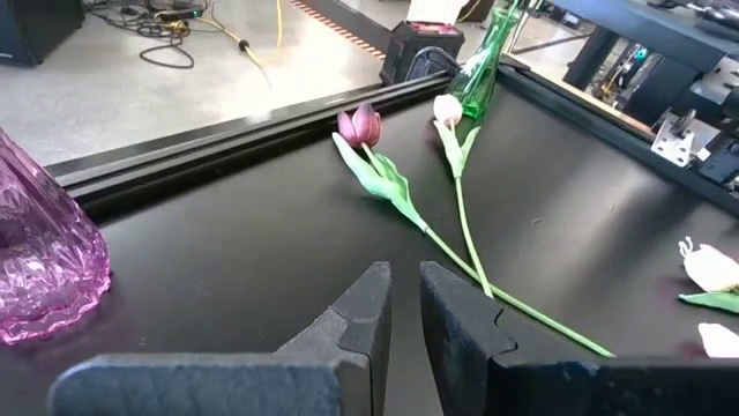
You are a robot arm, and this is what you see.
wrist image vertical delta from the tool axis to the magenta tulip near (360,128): 6 millimeters up
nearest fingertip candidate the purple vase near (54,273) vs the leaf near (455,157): the purple vase
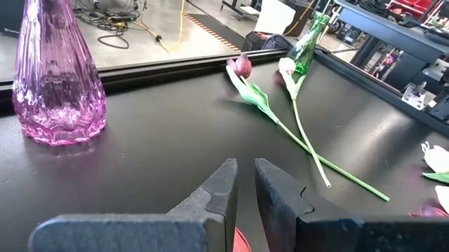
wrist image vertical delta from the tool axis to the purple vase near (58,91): 23 millimeters up
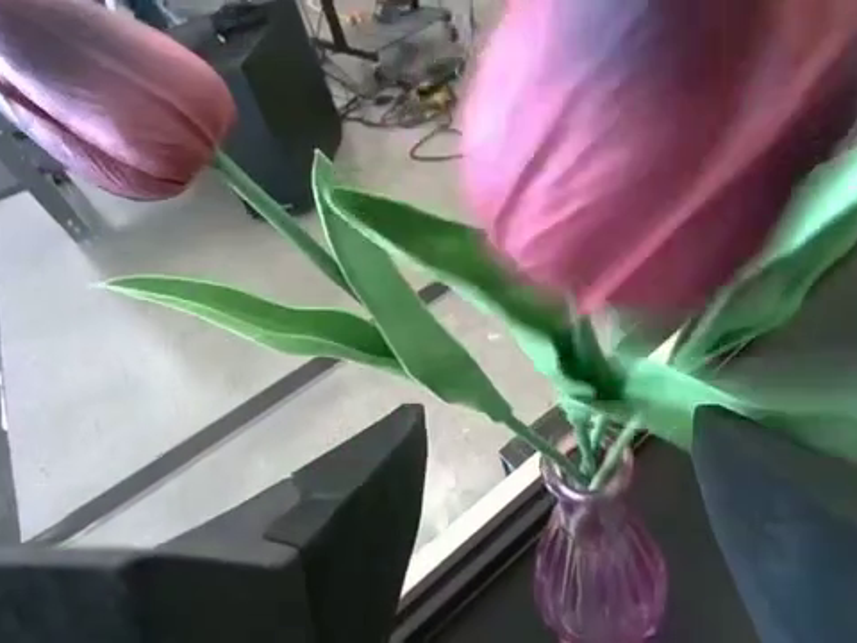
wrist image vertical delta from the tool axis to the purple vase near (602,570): 132 millimeters down
